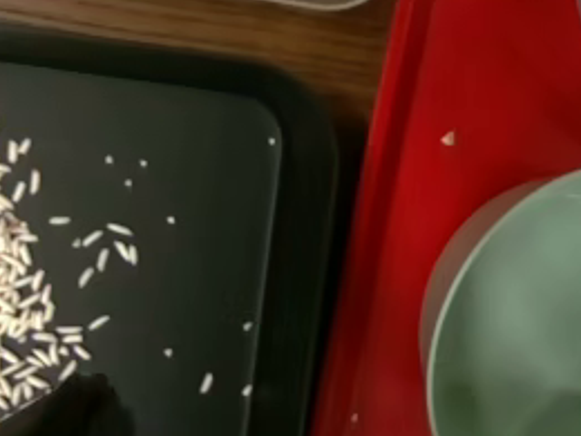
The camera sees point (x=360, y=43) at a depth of 23 centimetres.
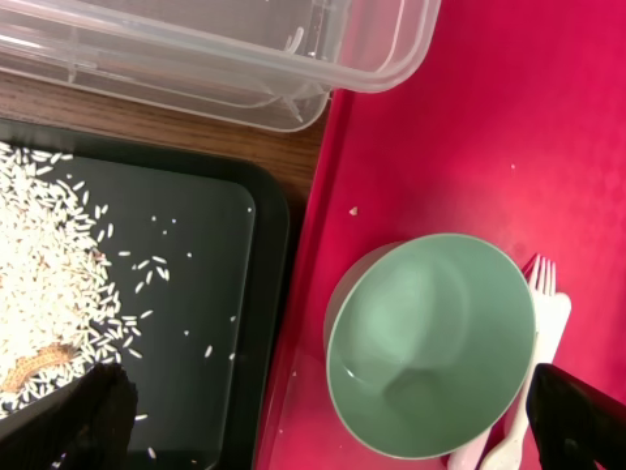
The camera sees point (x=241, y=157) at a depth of 22 centimetres.
